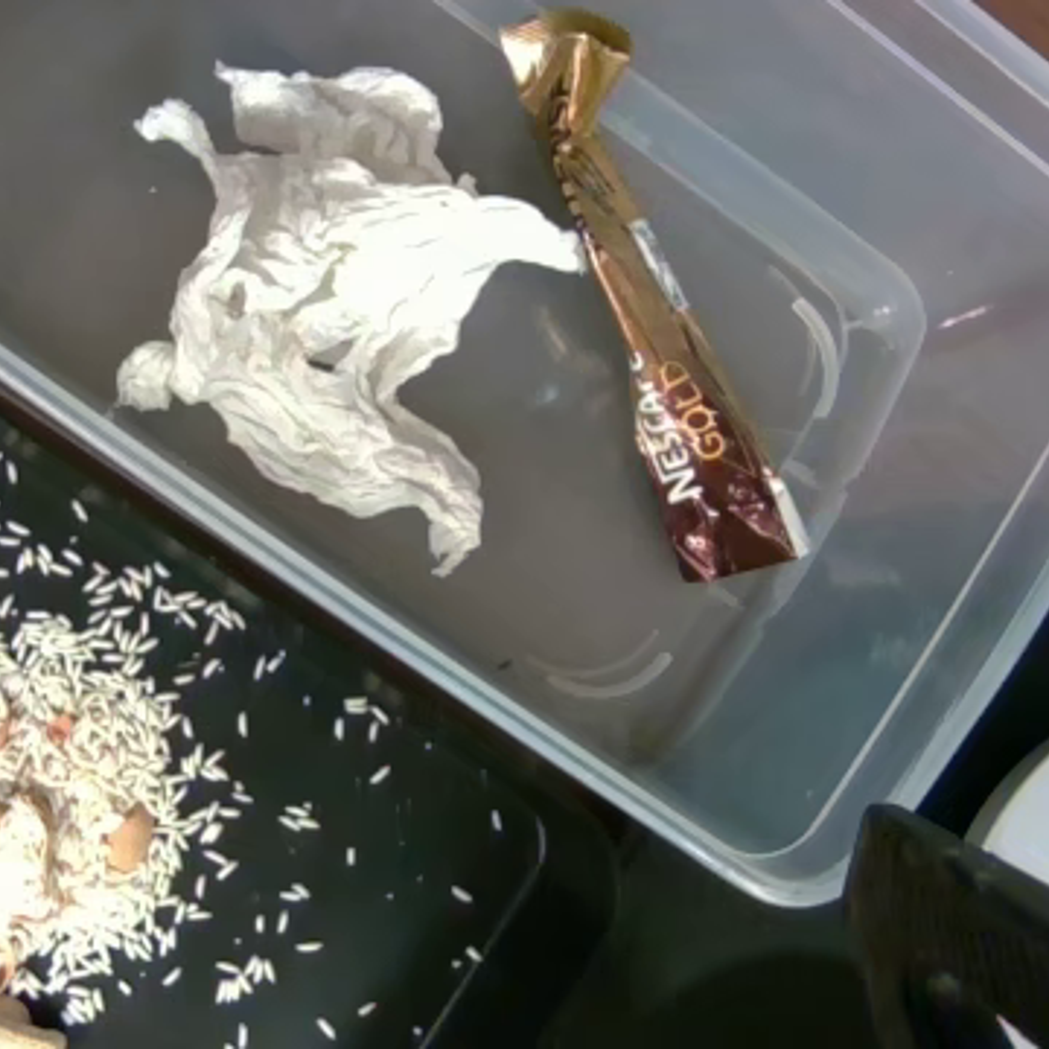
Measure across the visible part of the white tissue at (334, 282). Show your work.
True size ≈ 11.3 cm
Opposite edges: (244, 450), (434, 99)
Apparent size = √((434 - 244)² + (450 - 99)²) = 399 px
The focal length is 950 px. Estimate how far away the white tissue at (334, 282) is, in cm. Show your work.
Distance from the camera = focal length · true size / apparent size = 950 · 11.3 / 399 = 26.9 cm
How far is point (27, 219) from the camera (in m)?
0.278
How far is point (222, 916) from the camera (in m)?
0.274
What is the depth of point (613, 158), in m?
0.298
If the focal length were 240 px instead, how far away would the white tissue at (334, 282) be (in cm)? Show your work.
Distance from the camera = focal length · true size / apparent size = 240 · 11.3 / 399 = 6.8 cm
